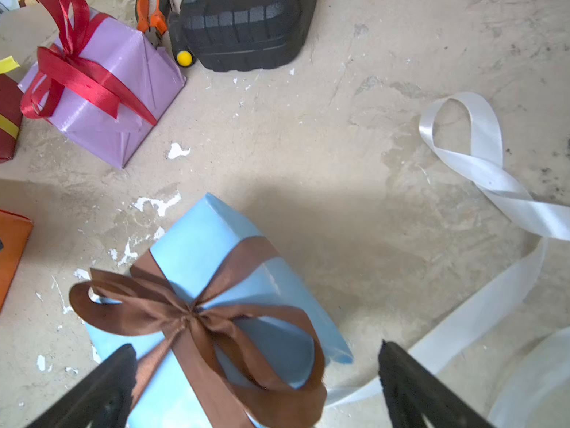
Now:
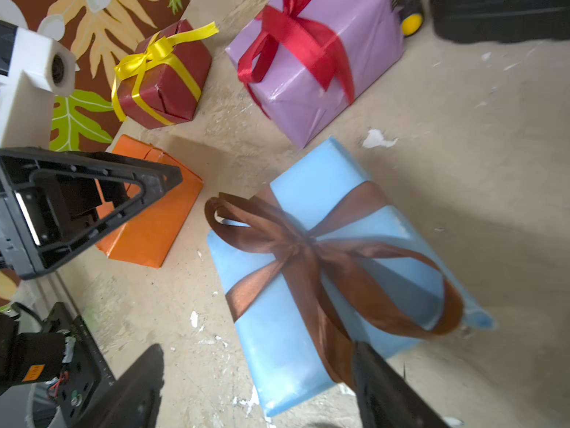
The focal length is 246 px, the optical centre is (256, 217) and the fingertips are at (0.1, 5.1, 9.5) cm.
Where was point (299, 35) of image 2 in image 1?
[74, 73]
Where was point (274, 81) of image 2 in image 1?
[64, 114]
